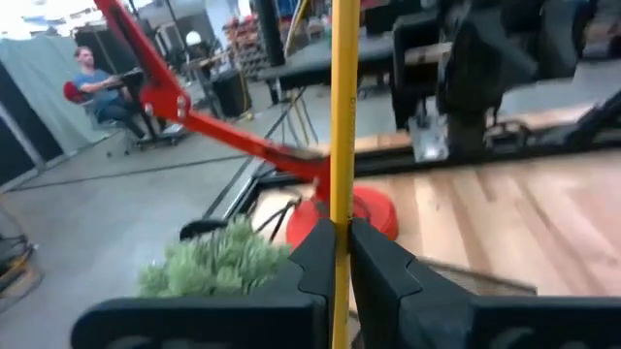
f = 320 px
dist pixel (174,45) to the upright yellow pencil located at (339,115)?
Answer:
418.2cm
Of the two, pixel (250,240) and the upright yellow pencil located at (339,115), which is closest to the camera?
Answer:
the upright yellow pencil located at (339,115)
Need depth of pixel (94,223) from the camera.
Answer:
239.0cm
